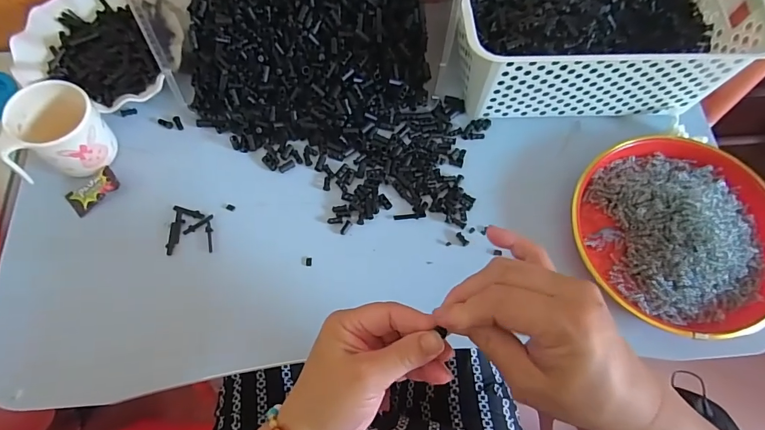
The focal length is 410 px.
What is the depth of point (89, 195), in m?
0.428
